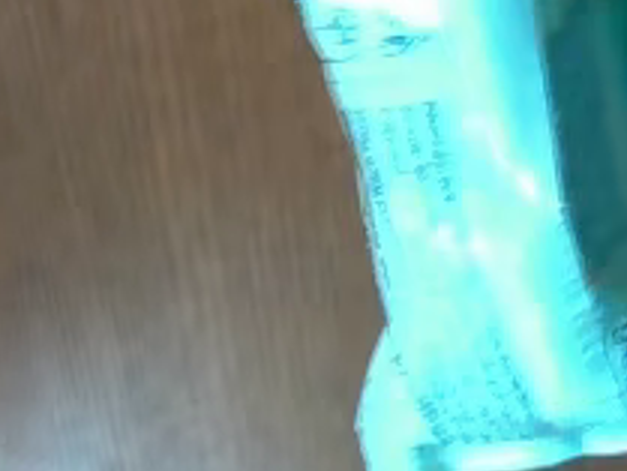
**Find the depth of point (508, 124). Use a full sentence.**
The distance between the lens and point (508, 124) is 11.6 centimetres.

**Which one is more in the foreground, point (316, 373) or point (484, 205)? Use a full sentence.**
Of the two, point (316, 373) and point (484, 205), the one nearest the camera is point (484, 205).

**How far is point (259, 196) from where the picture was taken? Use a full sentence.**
In this image, the depth of point (259, 196) is roughly 17.8 centimetres.

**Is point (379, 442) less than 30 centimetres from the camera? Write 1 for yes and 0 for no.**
1

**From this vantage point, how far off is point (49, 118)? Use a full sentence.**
The distance from the camera to point (49, 118) is 17.9 centimetres.

